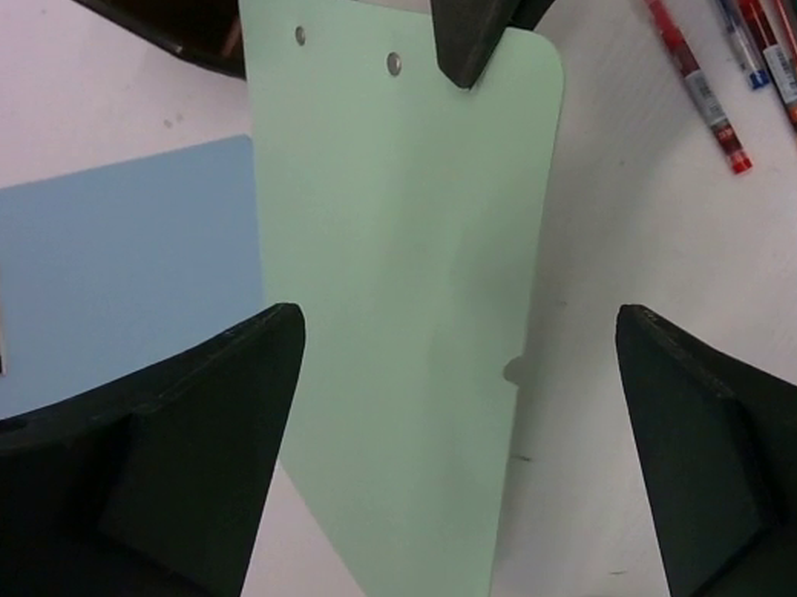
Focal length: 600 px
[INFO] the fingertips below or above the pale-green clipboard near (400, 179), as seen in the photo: below
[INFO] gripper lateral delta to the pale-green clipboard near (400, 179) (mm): 23 to the left
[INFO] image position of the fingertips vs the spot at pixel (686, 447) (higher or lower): higher
